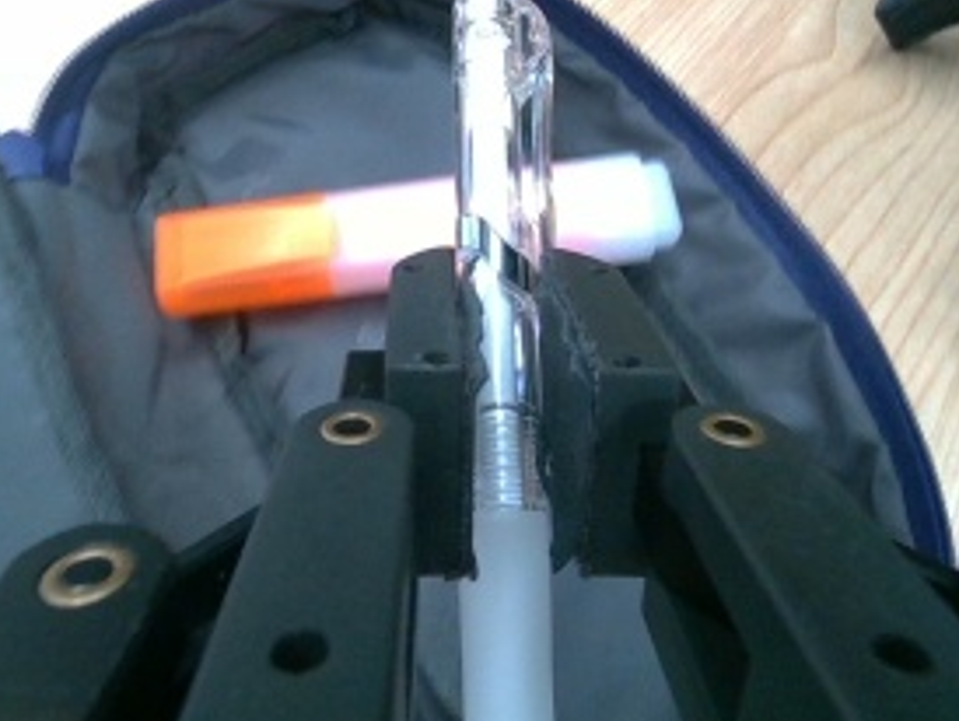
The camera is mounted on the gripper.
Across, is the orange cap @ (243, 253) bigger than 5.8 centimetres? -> Nope
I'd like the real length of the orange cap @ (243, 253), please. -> 4.0 centimetres.
